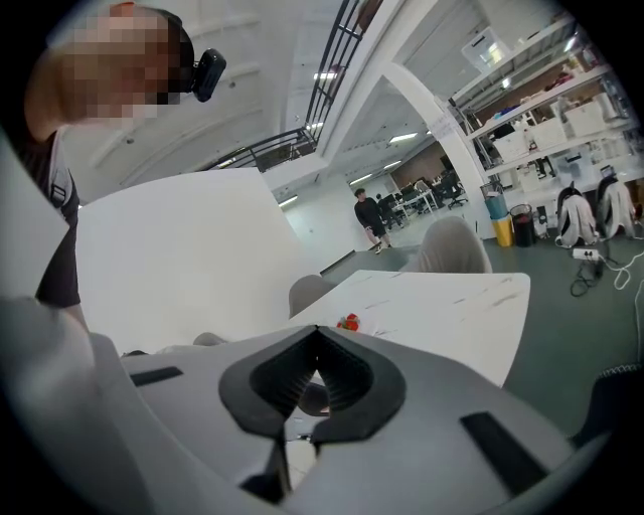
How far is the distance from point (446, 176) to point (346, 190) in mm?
3121

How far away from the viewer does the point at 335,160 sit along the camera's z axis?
323.0 cm

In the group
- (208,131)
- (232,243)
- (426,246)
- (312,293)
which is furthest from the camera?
(208,131)

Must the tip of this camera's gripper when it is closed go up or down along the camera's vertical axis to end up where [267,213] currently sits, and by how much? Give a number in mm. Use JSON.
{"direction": "up", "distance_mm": 470}

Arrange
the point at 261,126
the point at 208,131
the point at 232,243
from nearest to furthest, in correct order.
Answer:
1. the point at 232,243
2. the point at 208,131
3. the point at 261,126

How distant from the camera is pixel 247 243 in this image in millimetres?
1373

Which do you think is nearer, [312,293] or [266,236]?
[312,293]

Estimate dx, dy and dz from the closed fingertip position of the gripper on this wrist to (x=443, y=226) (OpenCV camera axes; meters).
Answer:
(0.558, -0.180, 0.470)

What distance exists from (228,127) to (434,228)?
668.5cm

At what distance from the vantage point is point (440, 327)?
0.228 m

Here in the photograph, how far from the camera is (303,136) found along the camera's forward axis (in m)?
3.513

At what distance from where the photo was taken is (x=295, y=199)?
4.269 m

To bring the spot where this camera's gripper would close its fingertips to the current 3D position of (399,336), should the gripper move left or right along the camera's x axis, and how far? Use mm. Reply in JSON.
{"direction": "right", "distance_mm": 170}

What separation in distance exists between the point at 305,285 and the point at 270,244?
0.596 meters

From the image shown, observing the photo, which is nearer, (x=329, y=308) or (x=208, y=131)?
(x=329, y=308)

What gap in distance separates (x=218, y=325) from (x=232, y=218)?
3.459 feet

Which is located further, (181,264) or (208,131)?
(208,131)

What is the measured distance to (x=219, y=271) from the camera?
1.276 m

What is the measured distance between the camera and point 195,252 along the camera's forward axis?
122.1 cm

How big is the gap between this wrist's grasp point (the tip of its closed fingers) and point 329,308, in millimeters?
515

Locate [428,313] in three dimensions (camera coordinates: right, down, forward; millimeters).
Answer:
(231, 127, 279)

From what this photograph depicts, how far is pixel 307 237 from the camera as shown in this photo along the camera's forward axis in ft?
14.203

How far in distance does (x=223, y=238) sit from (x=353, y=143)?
3717mm

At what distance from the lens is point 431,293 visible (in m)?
0.325

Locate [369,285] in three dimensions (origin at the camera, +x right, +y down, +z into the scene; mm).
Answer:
(189, 119, 576)

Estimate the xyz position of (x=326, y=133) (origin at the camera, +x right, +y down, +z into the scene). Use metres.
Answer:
(0.099, -2.411, 2.550)

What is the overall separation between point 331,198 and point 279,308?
391.5 cm
